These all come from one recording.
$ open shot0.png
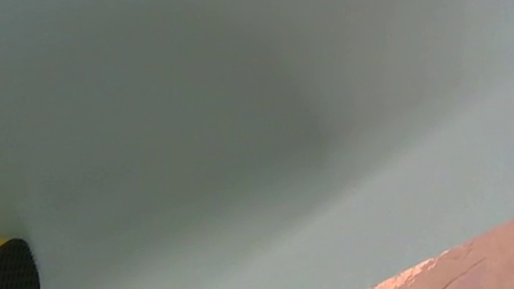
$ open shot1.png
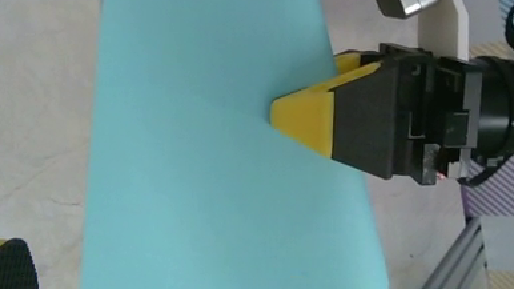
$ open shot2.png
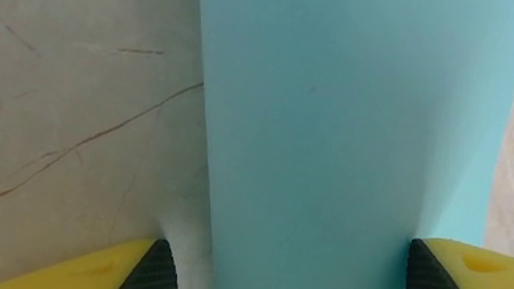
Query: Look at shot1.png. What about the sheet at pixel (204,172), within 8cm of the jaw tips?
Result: no
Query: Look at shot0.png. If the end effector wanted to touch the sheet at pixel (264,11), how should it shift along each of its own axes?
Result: You'd move 0.4cm left, 3.7cm up and 2.9cm forward.
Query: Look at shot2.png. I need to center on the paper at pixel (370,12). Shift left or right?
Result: Going by the photo, right.
